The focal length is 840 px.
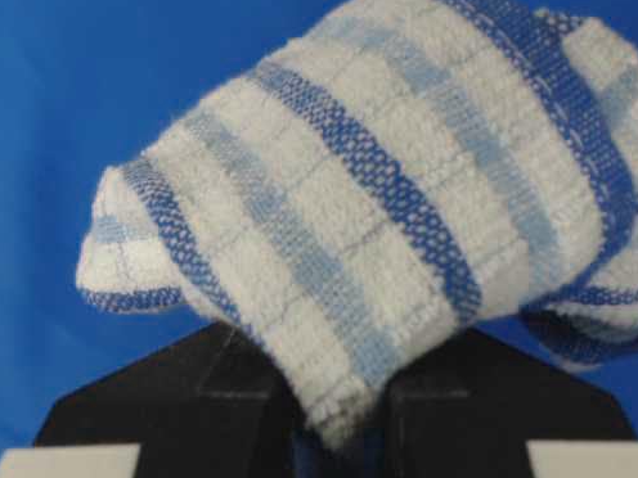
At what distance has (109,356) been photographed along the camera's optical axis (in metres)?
0.285

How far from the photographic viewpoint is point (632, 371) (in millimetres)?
267

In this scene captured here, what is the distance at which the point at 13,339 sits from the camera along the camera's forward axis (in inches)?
11.39

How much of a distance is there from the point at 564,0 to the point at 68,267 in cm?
21.8

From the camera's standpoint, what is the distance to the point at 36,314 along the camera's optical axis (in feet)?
0.959

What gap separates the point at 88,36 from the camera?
1.104 feet

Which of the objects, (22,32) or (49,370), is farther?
(22,32)

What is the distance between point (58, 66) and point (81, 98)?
0.060 feet

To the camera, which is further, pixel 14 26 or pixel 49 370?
pixel 14 26

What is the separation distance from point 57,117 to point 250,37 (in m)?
0.081

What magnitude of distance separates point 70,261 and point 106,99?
67 millimetres

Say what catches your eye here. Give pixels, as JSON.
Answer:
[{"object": "towel", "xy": [435, 179]}]

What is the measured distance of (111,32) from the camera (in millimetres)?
337

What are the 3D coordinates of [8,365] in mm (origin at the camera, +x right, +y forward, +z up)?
(-106, 286, -43)

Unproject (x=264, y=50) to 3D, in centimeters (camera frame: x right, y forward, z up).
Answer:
(-2.2, 33.2, 7.4)

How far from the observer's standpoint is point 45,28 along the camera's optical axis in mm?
339

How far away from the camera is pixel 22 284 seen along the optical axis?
0.297 m
